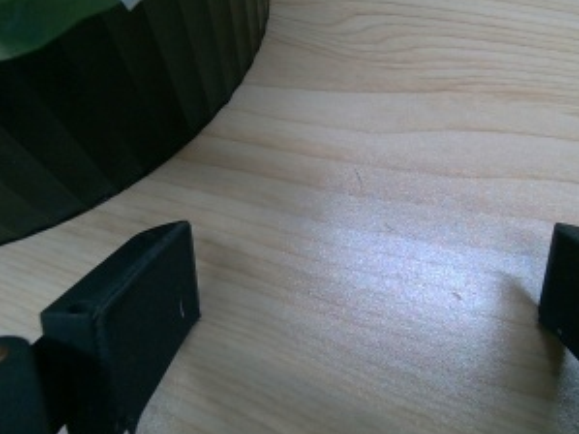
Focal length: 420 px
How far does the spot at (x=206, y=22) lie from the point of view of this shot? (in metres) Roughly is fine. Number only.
0.11
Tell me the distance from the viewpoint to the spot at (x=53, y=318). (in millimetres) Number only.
60
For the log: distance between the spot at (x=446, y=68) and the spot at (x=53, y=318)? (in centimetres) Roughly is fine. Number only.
13
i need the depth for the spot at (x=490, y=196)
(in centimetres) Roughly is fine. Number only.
11
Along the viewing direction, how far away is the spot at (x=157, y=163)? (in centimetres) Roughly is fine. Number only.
12
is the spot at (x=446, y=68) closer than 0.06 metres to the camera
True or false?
False.
